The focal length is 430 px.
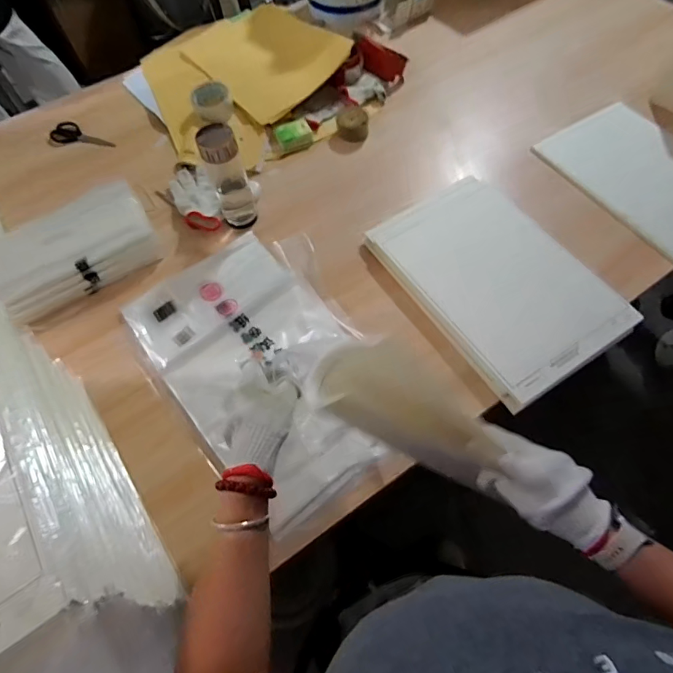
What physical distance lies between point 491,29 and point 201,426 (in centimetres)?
118.0

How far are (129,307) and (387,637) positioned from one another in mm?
691

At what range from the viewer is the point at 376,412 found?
47.4 cm

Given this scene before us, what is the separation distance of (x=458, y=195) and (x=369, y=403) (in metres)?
0.440

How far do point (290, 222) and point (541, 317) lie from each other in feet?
1.634

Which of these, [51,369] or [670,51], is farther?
[670,51]

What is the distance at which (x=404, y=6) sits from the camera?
110.6cm

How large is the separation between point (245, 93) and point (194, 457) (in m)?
0.835

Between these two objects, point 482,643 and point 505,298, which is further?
point 505,298

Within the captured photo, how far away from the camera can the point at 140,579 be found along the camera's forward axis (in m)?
0.476

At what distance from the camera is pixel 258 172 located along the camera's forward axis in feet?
3.033

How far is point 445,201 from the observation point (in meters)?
0.741

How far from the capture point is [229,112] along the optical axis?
39.34 inches

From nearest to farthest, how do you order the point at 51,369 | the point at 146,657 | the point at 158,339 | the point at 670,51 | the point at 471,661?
the point at 471,661, the point at 146,657, the point at 51,369, the point at 158,339, the point at 670,51

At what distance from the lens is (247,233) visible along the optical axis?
2.785ft

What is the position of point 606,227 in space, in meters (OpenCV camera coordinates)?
(0.524, -0.212, 0.834)

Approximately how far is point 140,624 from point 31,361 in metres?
0.347

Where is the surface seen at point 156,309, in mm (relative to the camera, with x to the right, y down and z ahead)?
(-323, -48, 774)

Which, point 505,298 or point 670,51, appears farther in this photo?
point 670,51

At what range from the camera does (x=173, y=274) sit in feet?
2.674

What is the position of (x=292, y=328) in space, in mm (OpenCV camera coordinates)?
(-76, -14, 739)

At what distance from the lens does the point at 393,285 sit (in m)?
0.771

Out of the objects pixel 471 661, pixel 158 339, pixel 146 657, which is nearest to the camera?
pixel 471 661
